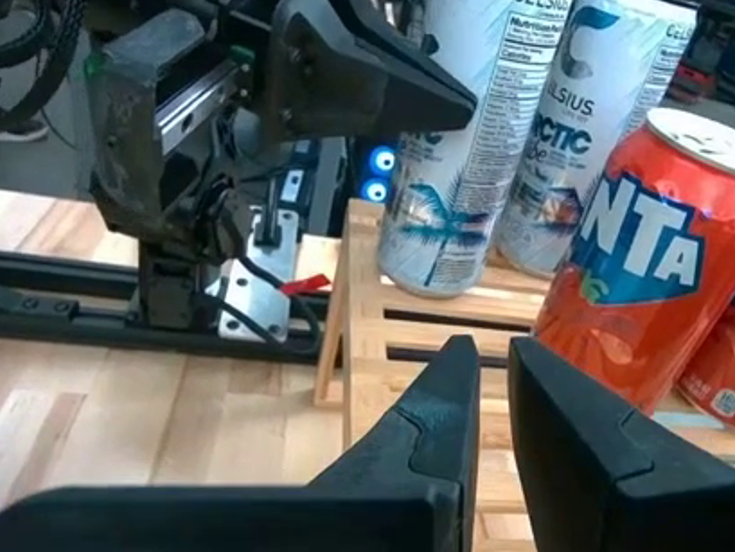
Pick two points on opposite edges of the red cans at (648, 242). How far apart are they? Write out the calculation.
Actual size ≈ 6.0 cm
Edges: (590, 204), (730, 296)
Apparent size = √((730 - 590)² + (296 - 204)²) = 168 px
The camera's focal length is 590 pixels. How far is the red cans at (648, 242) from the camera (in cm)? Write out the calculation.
Depth = focal length × actual size / apparent size = 590 × 6.0 / 168 = 21.1 cm
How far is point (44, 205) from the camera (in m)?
0.53
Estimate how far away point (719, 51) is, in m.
5.07
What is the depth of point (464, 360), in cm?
9.3
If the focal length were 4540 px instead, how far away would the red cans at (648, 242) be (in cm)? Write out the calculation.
Depth = focal length × actual size / apparent size = 4540 × 6.0 / 168 = 162.1 cm
